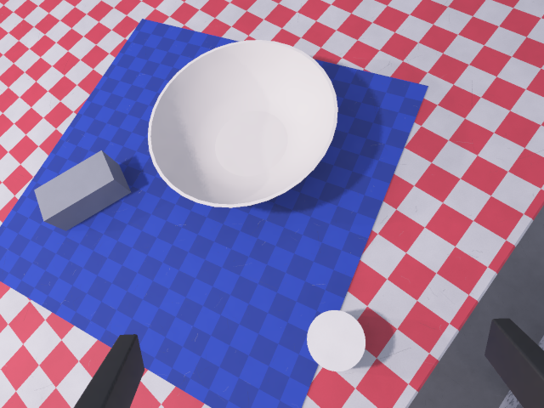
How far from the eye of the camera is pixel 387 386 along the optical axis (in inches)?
11.96

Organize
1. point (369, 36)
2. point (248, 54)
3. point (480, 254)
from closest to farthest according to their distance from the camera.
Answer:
point (480, 254) → point (248, 54) → point (369, 36)

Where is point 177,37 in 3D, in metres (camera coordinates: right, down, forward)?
(-0.122, -0.215, 0.487)

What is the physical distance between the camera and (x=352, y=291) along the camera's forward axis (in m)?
0.335

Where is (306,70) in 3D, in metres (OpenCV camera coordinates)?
(0.035, -0.134, 0.379)

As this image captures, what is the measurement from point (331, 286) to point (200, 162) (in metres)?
0.186

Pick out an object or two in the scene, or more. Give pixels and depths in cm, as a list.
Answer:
- block (82, 191): 38.6 cm
- bowl (242, 123): 41.5 cm
- cap (336, 341): 29.4 cm

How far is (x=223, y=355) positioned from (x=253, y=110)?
0.253m

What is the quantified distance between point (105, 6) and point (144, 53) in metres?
0.124

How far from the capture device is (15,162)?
46.2 centimetres

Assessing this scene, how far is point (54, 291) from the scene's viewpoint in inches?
15.26

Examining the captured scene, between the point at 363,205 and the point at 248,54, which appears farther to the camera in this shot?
the point at 248,54

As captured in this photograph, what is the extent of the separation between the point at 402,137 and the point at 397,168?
3.5 cm

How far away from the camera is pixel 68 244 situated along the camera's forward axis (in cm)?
40.5

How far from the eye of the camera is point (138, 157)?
0.429 metres

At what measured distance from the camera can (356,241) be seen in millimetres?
349

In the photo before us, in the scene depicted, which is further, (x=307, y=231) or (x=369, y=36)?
(x=369, y=36)

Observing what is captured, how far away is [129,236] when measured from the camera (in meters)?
0.395
